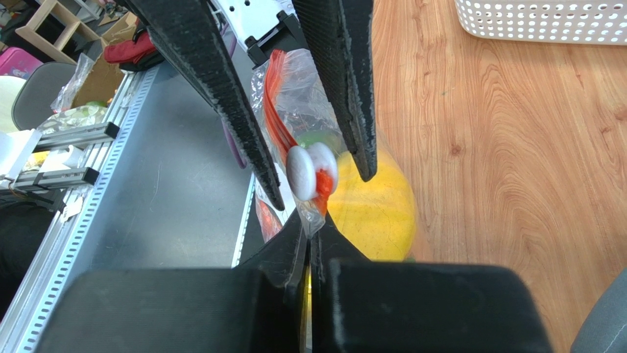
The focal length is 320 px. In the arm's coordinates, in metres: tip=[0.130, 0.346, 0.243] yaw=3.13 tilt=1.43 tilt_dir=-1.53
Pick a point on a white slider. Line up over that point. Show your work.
White slider: at (310, 171)
Going straight down, the gripper lands at: (385, 295)
Error right in the image ~ 0.023 m, ignoring height (the point only appears left of the landing spot because of the viewpoint)
Error up in the image ~ -0.016 m, ignoring height (the point only appears above the landing spot because of the viewpoint)
Image right, in the arm's axes = (cos(yaw), sin(yaw)) = (cos(3.13), sin(3.13)) = (-1.000, 0.012)
Image up, in the arm's axes = (-sin(yaw), cos(yaw)) = (-0.012, -1.000)
Move = error right * image right + error up * image up = 0.023 * (-1.000, 0.012) + (-0.016) * (-0.012, -1.000) = (-0.023, 0.016) m
Goal = tip + move = (0.130, 0.346) + (-0.023, 0.016) = (0.107, 0.362) m
Distance to move = sqrt((-0.023)**2 + 0.016**2) = 0.028 m
Lined up before moving (within 0.02 m)? 0.028 >= 0.02, so no
